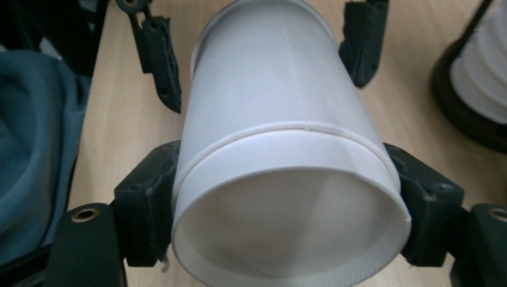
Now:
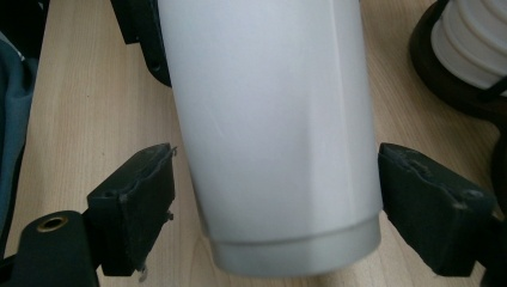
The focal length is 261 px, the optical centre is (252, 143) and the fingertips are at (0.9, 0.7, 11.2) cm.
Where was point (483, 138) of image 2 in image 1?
[502, 170]
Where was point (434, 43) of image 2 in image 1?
[454, 78]
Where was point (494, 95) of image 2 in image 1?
out of view
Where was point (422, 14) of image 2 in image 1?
[443, 51]
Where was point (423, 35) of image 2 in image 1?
[443, 70]
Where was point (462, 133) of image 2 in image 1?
[480, 164]
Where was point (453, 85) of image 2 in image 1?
[472, 119]
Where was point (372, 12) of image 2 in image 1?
[395, 47]
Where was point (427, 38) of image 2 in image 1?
[446, 73]
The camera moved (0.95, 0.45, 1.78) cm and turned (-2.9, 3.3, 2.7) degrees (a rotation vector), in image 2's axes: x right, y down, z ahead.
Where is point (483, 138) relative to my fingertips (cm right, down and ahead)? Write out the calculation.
Same point in image 1: (502, 170)
Lens distortion: small
Without the rotation = (502, 170) rotated by (2.9, -3.3, -2.7) degrees = (475, 145)
Parallax in x = 475 - 483 = -8 px, too small to triangulate
Estimated depth ~ 16.1 cm
Right of the camera ~ 14.4 cm
Down from the camera ~ -0.3 cm
Offset = (right, down, depth) - fingertips = (14.4, -0.3, 16.1) - (0.9, 0.7, 11.2) = (13.5, -1.0, 4.9) cm
Is that point where the fingertips would close? no
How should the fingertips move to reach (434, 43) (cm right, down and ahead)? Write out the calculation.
Same point in image 1: (454, 78)
Lens distortion: small
Without the rotation = (454, 78) rotated by (2.9, -3.3, -2.7) degrees = (430, 58)
Parallax in y = 58 - 43 = 15 px
Pixels from centre = 58 - 143 = -85 px
Depth = (focal length * move down - pixels from centre * move ahead) / parallax = (261 * 0.45 - (-85) * 1.78) / 15 = (117.45 - (-151.3)) / 15 = 268.75 / 15 = 17.9 cm
Right of the camera = (x - centre x) * depth / focal length = (434 - 252) * 17.9 / 261 = 12.5 cm
Down from the camera = (y - centre y) * depth / focal length = (43 - 143) * 17.9 / 261 = -6.9 cm
Offset = (right, down, depth) - fingertips = (12.5, -6.9, 17.9) - (0.9, 0.7, 11.2) = (11.6, -7.6, 6.7) cm
Is that point where the fingertips would close? no
